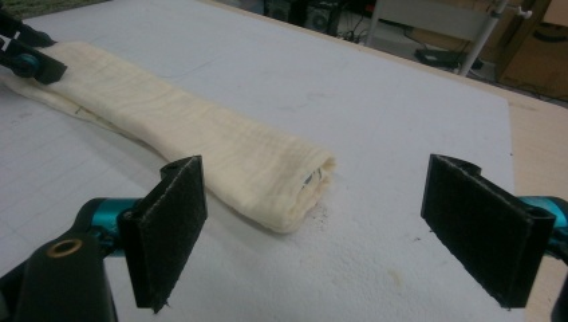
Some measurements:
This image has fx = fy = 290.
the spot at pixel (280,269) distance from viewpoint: 0.169 meters.
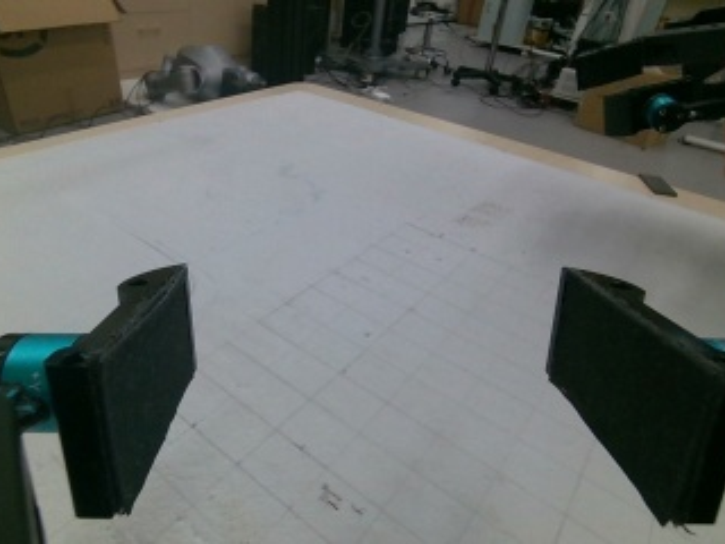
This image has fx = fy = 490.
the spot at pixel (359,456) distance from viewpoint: 0.178 meters.
